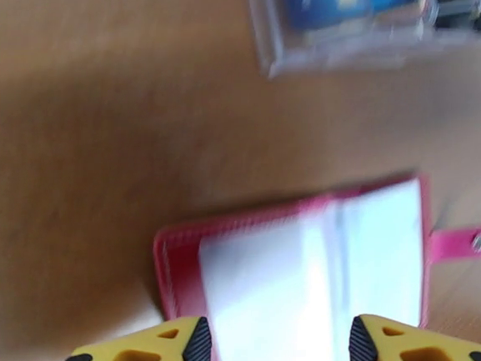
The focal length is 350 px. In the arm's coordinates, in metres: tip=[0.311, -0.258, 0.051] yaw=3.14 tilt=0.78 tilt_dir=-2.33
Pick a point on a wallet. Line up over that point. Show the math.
Wallet: at (281, 276)
Spot straight below the gripper: (228, 288)
Offset right in the image ≈ 0.023 m
Offset up in the image ≈ 0.001 m
Image right, in the arm's axes = (cos(yaw), sin(yaw)) = (cos(3.14), sin(3.14)) = (-1.000, 0.002)
Image up, in the arm's axes = (-sin(yaw), cos(yaw)) = (-0.002, -1.000)
Move = offset right × image right + offset up × image up = 0.023 × (-1.000, 0.002) + 0.001 × (-0.002, -1.000) = (-0.023, -0.001) m
Target = tip + move = (0.311, -0.258) + (-0.023, -0.001) = (0.288, -0.259) m
Length of the move = √((-0.023)² + (-0.001)²) = 0.023 m
Lined up before the move (within 0.02 m)? 0.023 ≥ 0.02, so no
